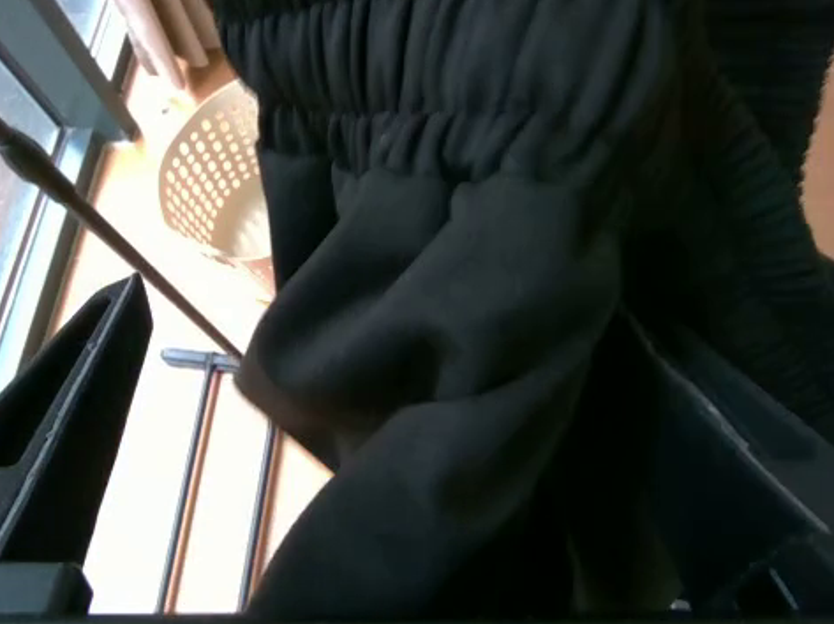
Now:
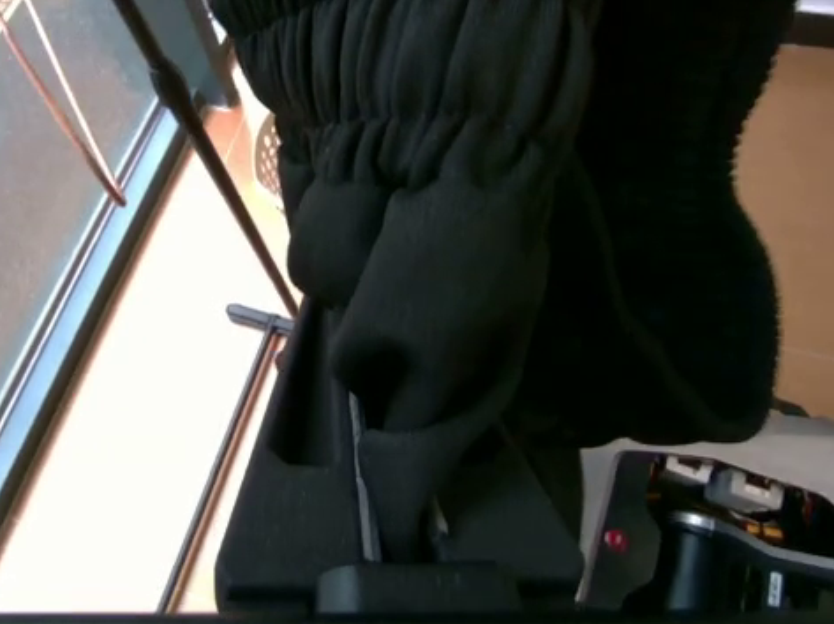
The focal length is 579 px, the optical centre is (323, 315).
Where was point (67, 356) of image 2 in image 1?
hidden
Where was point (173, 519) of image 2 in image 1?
[143, 583]
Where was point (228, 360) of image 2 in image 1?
[173, 405]
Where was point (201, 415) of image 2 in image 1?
[155, 468]
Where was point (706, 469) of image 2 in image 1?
hidden
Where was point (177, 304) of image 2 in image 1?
hidden
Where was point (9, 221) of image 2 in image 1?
out of view
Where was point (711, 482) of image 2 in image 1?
hidden
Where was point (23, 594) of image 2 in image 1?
out of view
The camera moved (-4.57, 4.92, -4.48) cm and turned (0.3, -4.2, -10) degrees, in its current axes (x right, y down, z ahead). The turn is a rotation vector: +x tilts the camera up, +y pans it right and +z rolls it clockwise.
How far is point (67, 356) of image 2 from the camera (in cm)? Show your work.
Same point in image 1: hidden, so can't triangulate
Depth ≈ 125.1 cm
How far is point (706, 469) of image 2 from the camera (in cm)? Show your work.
Same point in image 1: hidden, so can't triangulate
Depth ≈ 92.5 cm
